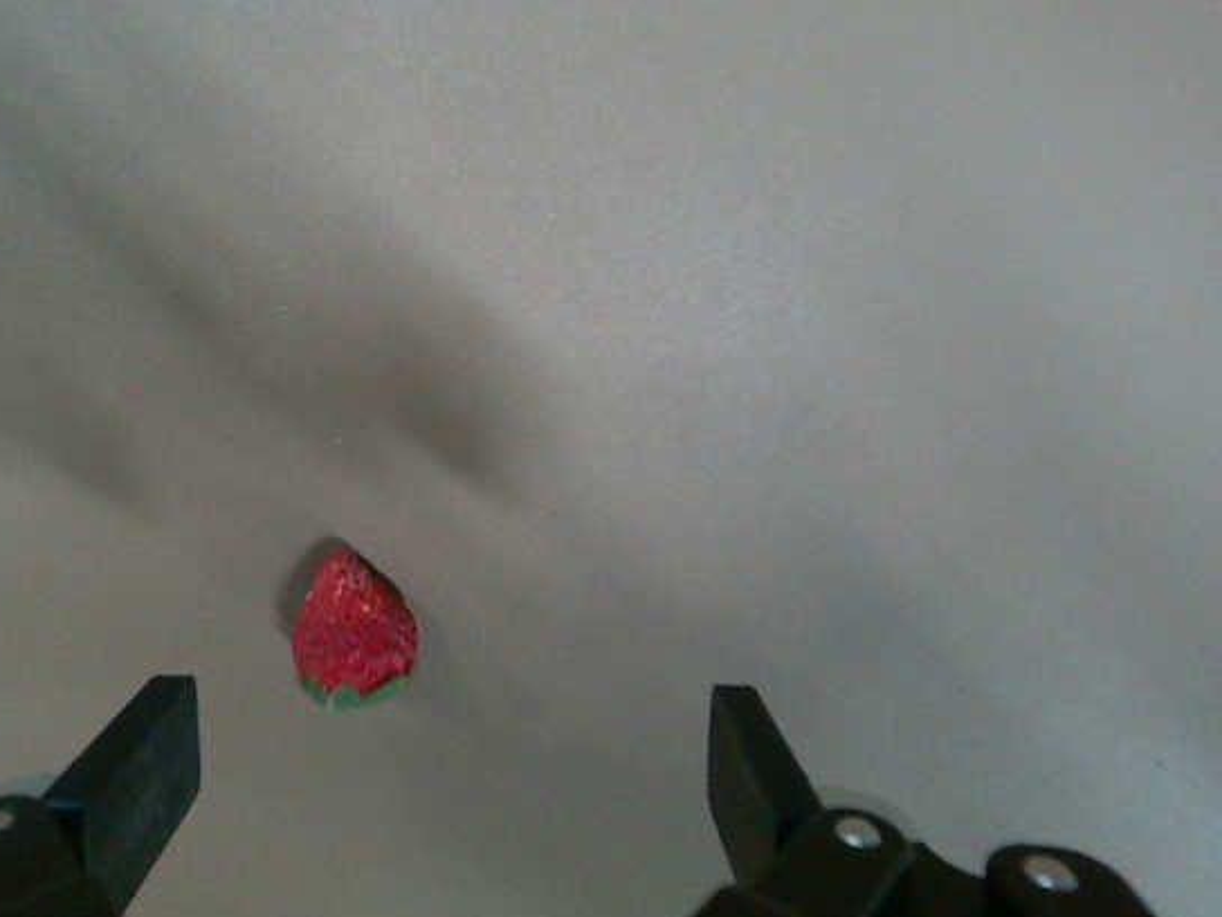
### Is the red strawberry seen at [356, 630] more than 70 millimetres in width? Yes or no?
no

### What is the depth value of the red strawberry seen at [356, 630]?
21.5 centimetres

